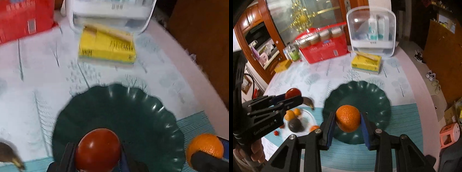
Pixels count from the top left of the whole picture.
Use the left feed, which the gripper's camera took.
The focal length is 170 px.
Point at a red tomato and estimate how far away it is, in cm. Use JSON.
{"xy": [97, 153], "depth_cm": 9.8}
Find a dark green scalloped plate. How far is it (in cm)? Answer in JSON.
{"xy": [123, 109], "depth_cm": 32.8}
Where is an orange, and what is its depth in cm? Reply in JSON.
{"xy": [204, 149], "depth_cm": 11.9}
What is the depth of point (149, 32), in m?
0.527
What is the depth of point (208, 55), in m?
1.468
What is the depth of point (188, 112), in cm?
35.8
